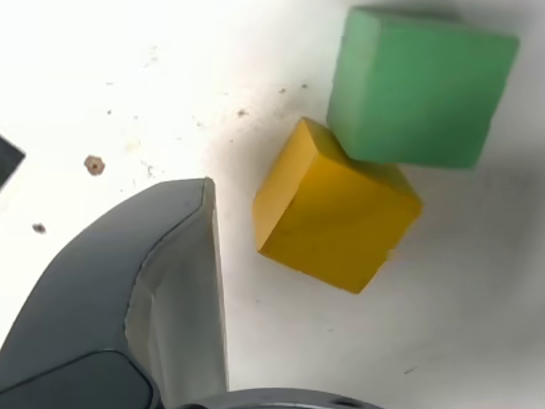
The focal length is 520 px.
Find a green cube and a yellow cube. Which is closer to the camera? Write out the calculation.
Green cube: pixel (419, 81), depth: about 14.8 cm
Yellow cube: pixel (329, 212), depth: about 16.9 cm
Depths: 14.8 < 16.9
Closer to the camera: green cube
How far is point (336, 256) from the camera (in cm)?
17.6
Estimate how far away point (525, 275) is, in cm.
22.5
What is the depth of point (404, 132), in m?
0.156
